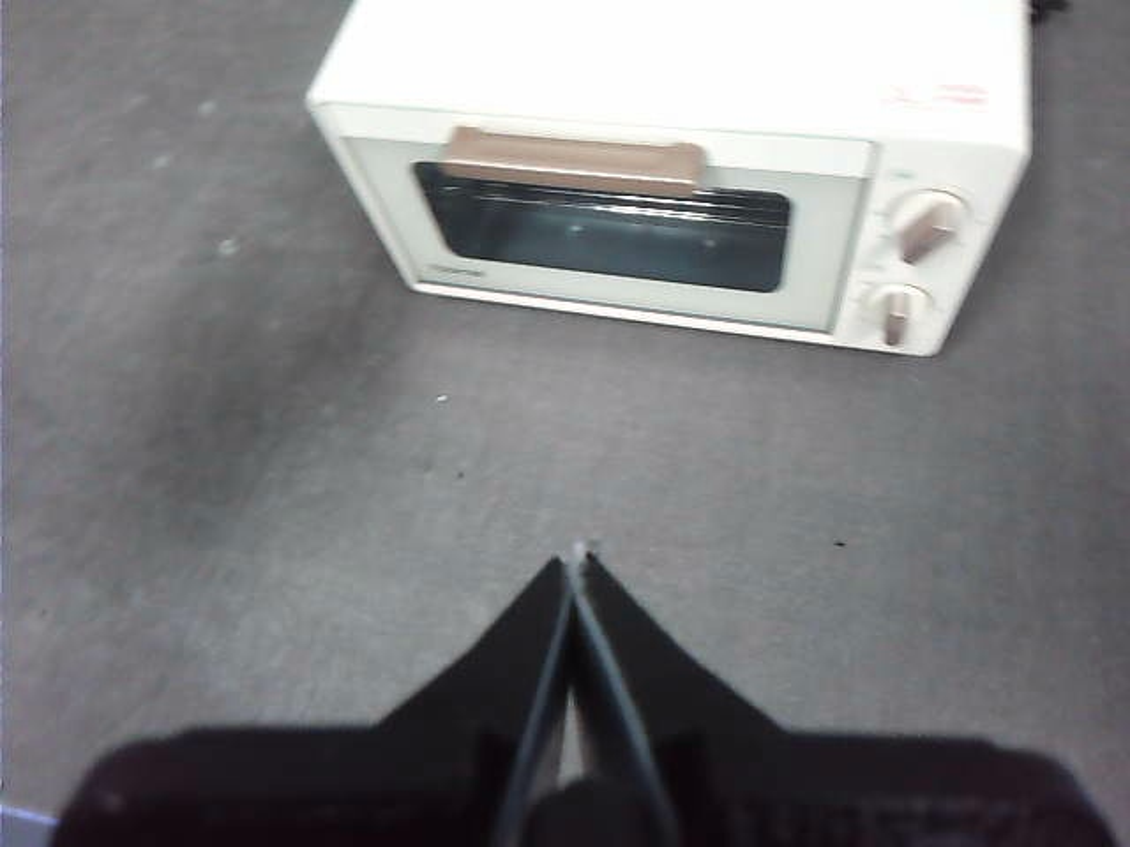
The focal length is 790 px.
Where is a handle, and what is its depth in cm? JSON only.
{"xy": [558, 163], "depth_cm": 40.3}
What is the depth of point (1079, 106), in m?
0.631
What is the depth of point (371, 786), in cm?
5.3
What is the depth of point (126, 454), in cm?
57.0
